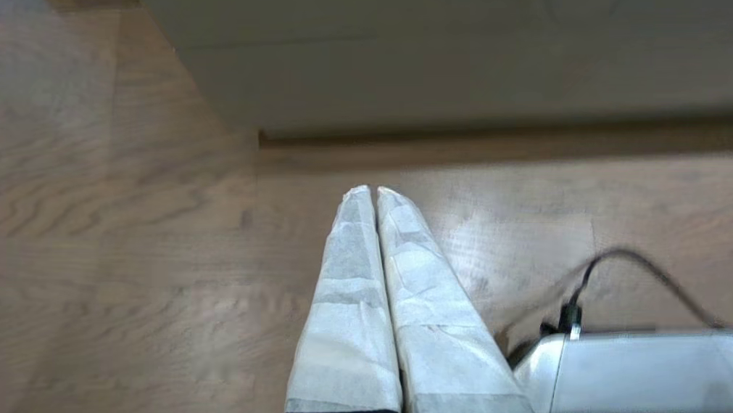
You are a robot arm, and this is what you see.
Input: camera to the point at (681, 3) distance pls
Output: About 0.559 metres
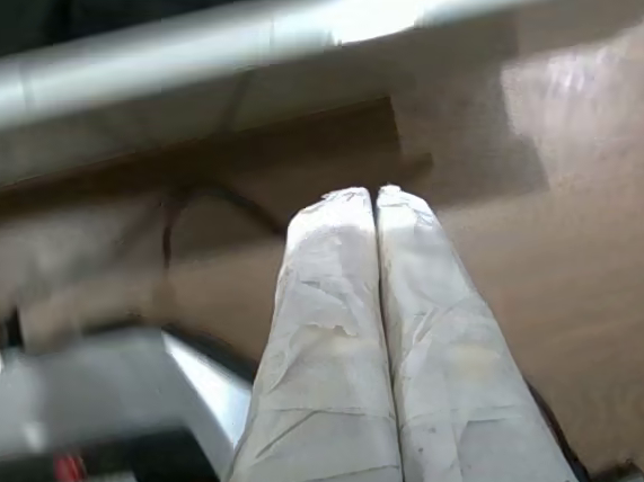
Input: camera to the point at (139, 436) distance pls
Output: About 0.689 metres
